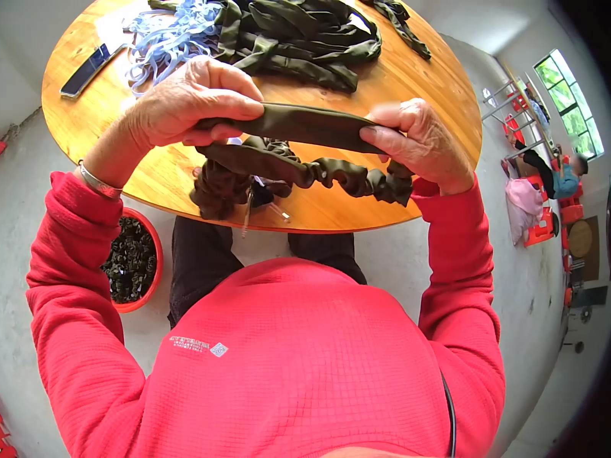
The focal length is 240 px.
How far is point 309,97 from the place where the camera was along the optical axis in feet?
1.16

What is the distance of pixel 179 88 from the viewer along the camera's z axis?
12.6 centimetres

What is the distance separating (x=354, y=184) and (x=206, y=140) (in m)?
0.14

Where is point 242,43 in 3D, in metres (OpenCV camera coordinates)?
(-0.098, -0.345, 0.324)

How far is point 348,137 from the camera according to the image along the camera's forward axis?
189mm

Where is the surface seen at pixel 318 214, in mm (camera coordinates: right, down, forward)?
(17, -19, 318)

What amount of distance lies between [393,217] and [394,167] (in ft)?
0.43

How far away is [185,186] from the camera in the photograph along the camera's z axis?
274 mm

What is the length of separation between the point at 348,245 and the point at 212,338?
1.609 feet

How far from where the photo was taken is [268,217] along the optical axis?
30.2 cm

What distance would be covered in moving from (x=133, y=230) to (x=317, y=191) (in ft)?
2.63

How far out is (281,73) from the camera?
1.113 ft

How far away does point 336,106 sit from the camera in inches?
14.49

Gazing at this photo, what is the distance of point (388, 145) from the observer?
18.3 centimetres

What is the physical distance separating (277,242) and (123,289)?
0.68 m

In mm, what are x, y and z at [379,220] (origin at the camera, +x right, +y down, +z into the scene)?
(112, -12, 345)

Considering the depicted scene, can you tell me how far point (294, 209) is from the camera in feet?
1.02
